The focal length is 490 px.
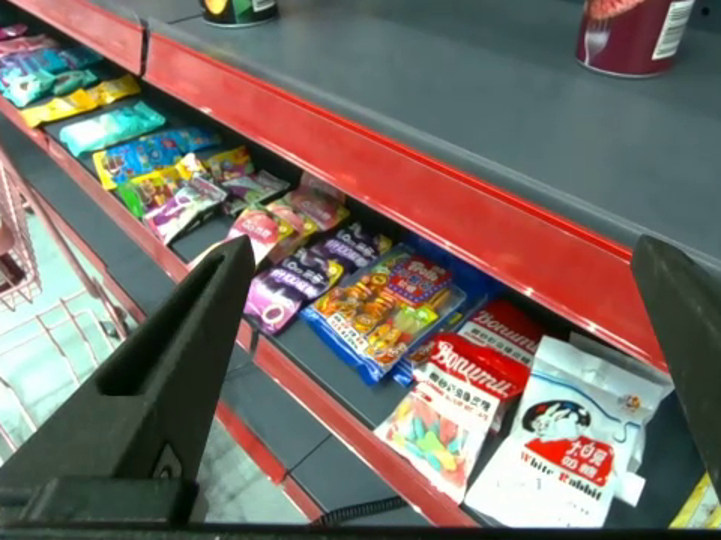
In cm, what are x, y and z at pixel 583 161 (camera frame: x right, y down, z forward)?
(11.4, -5.5, 24.4)

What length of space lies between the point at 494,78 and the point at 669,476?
478 millimetres

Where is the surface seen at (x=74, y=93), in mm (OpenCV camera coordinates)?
(-708, -440, 1301)

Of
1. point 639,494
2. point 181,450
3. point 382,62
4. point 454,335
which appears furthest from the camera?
point 454,335

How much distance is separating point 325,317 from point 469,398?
231 mm

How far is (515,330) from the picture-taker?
2.130ft

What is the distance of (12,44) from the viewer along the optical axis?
61.61 inches

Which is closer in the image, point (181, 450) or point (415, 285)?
point (181, 450)

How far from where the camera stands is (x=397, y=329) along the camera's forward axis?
66.2cm

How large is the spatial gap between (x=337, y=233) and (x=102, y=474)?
0.804 meters

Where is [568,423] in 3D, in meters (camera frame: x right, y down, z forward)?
(0.227, 0.169, 0.524)

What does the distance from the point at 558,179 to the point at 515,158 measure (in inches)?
1.02

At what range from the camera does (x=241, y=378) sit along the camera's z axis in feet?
3.819

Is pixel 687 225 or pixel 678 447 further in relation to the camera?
pixel 678 447

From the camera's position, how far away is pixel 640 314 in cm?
19.8

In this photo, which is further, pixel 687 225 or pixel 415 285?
pixel 415 285

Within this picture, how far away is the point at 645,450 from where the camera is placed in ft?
1.775

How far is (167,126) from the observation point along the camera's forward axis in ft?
3.906

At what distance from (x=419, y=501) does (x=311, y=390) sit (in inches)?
7.62

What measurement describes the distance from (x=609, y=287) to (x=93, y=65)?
1545 mm

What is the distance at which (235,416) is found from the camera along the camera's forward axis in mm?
1084

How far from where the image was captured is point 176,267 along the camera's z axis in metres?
0.860

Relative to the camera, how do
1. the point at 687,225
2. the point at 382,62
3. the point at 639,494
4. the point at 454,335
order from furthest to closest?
the point at 454,335
the point at 639,494
the point at 382,62
the point at 687,225
